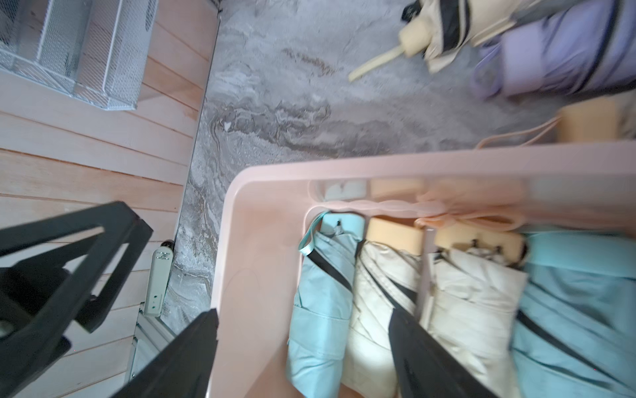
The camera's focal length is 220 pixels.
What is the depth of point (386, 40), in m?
0.280
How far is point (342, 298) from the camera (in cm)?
20.8
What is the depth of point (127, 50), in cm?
37.3
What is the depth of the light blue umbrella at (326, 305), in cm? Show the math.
Physical size ~ 6.0 cm
Edge pixels: (294, 300), (351, 309)
Apparent size = sqrt((351 - 294)**2 + (309 - 300)**2) = 58 px
Distance from the camera = focal length * physical size / apparent size = 220 * 6.0 / 58 = 22.8 cm
